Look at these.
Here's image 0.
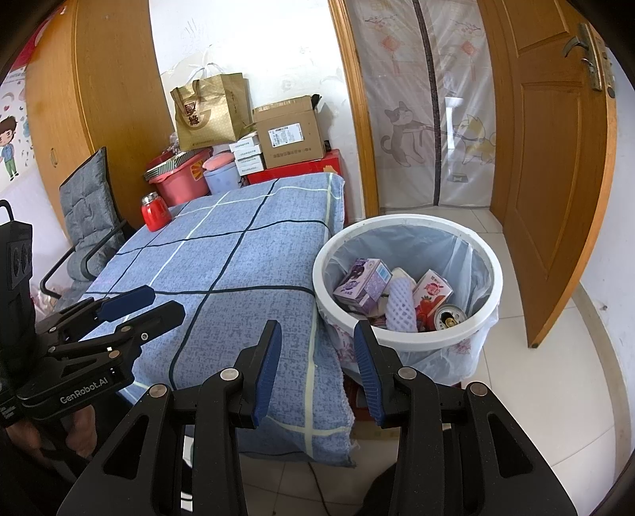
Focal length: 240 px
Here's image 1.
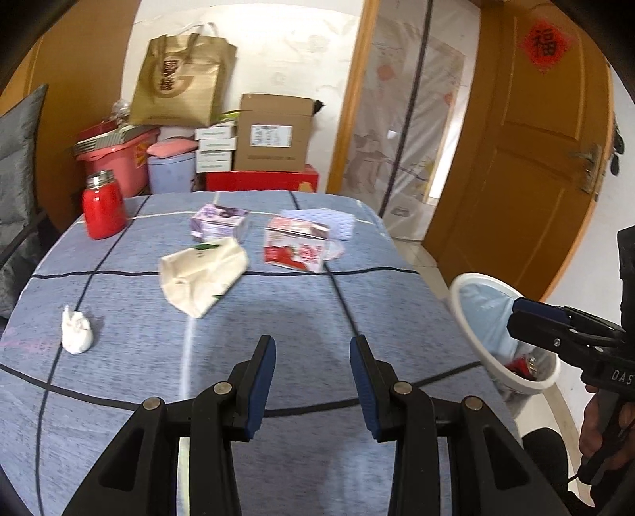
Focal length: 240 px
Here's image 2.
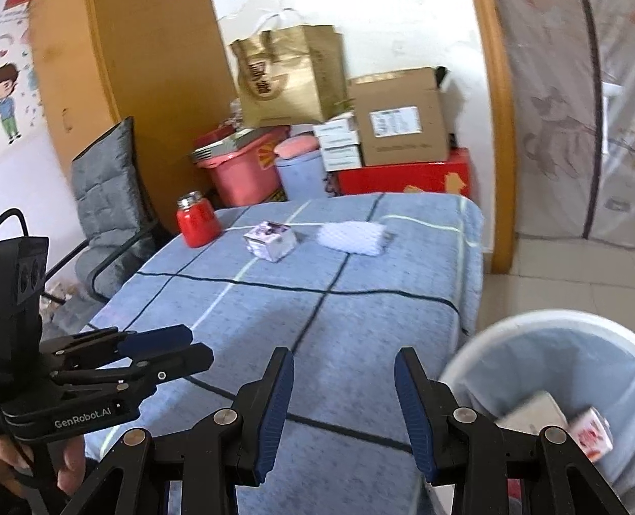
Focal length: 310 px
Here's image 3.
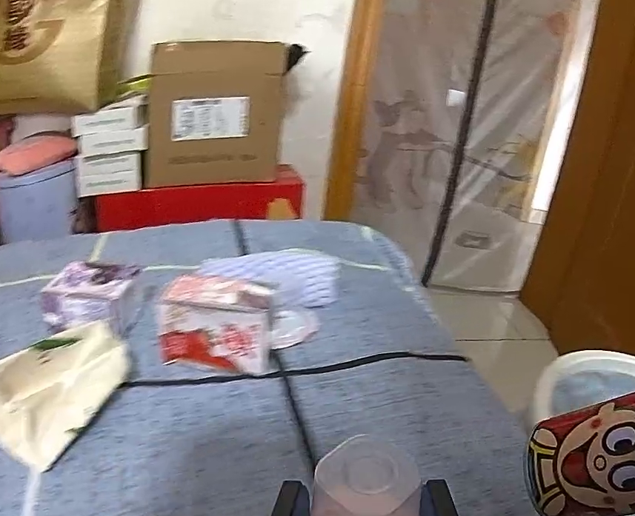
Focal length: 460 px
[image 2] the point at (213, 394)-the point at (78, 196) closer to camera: the point at (213, 394)
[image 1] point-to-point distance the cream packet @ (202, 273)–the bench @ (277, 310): 8.6cm
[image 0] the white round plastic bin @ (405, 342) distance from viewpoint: 20.1cm
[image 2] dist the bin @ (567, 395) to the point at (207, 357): 35.0cm
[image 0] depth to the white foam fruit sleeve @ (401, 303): 28.5cm
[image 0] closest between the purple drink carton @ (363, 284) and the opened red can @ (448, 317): the opened red can
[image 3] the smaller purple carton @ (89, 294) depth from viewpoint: 30.3cm
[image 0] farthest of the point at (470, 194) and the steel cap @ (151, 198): the point at (470, 194)
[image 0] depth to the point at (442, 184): 128.5cm
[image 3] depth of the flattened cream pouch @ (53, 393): 22.4cm
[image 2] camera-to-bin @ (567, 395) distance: 22.9cm
